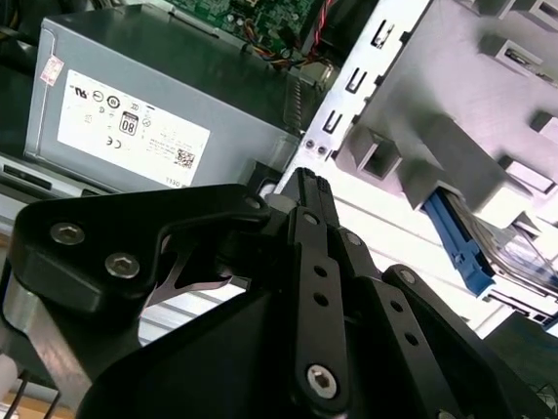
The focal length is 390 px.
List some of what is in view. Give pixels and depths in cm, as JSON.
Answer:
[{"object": "disk", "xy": [518, 263], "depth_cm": 28.3}]

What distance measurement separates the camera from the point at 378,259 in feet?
1.46

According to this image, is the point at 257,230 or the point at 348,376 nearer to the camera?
the point at 348,376

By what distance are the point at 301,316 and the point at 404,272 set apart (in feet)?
0.19

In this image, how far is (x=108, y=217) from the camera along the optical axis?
0.09m

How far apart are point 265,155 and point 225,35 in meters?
0.17

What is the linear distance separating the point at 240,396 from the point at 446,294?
46.5 centimetres

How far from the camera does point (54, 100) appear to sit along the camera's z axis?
8.01 inches

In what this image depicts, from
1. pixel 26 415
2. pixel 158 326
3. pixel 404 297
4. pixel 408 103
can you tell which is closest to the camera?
pixel 404 297

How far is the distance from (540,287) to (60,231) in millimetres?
300

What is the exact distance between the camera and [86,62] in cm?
19.3

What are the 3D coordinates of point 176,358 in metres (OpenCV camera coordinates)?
(-0.017, 0.025, 0.064)

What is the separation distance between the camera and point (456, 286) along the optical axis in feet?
1.52

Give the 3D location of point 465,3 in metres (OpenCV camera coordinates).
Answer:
(0.145, -0.160, 0.300)

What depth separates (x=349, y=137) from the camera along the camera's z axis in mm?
368

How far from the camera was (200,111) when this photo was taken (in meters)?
0.20

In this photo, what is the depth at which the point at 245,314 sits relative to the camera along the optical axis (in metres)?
0.08

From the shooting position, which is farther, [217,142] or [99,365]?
[217,142]
